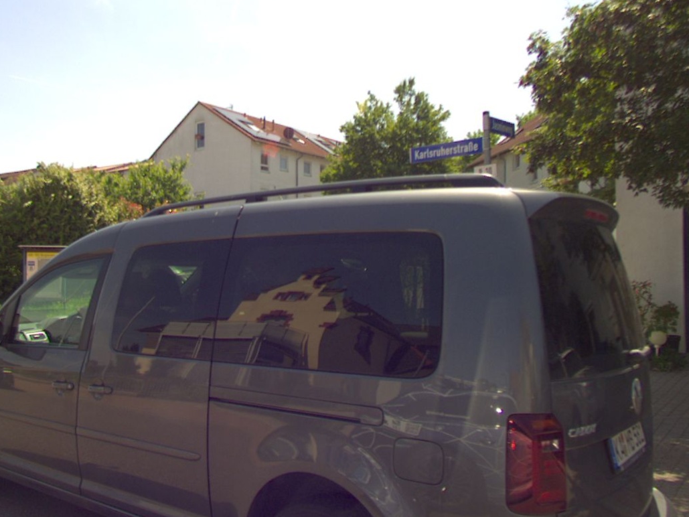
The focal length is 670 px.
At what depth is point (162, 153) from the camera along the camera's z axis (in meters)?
53.0

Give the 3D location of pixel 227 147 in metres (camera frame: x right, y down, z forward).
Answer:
(-8.83, -8.08, 49.23)

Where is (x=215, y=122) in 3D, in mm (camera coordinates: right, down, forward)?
(-9920, -10046, 49986)

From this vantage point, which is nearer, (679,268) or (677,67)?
(679,268)

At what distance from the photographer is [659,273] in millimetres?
2140

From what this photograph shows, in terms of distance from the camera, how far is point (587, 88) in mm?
7239

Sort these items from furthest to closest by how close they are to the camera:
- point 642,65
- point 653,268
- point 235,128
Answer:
point 235,128 > point 642,65 > point 653,268

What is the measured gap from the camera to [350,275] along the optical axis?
2476mm

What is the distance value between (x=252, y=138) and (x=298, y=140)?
9766mm

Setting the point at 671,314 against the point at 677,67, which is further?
the point at 677,67

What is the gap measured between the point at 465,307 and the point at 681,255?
61cm

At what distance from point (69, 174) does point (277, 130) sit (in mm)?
39977

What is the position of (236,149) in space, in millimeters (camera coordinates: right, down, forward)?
(-8127, -7833, 48792)

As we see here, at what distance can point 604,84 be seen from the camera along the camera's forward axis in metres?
7.34

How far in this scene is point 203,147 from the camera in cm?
5050

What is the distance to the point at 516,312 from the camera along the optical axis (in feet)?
7.32

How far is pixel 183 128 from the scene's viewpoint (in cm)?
5186

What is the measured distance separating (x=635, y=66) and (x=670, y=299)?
4.88m

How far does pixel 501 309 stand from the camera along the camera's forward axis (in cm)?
225

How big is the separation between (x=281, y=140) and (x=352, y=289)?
52240mm

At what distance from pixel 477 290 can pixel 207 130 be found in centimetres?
5035

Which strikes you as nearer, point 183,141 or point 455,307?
point 455,307

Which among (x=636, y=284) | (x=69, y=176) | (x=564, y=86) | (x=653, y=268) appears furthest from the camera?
(x=69, y=176)
